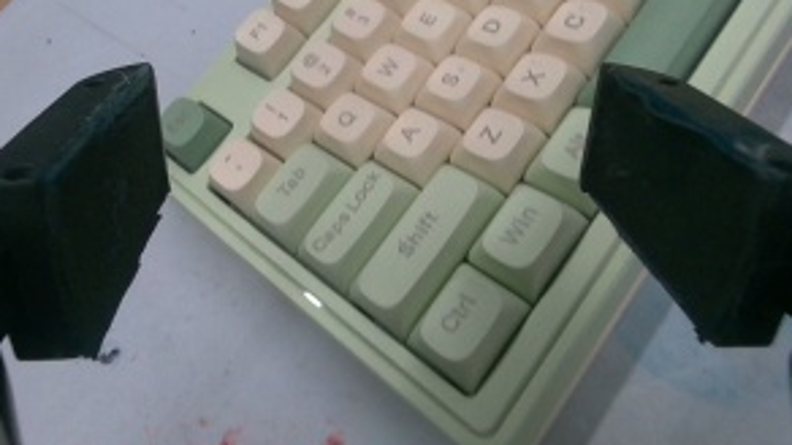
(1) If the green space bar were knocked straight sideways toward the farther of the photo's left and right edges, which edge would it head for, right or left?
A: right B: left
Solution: B
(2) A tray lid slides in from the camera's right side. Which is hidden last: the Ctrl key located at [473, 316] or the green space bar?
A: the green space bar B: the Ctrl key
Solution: B
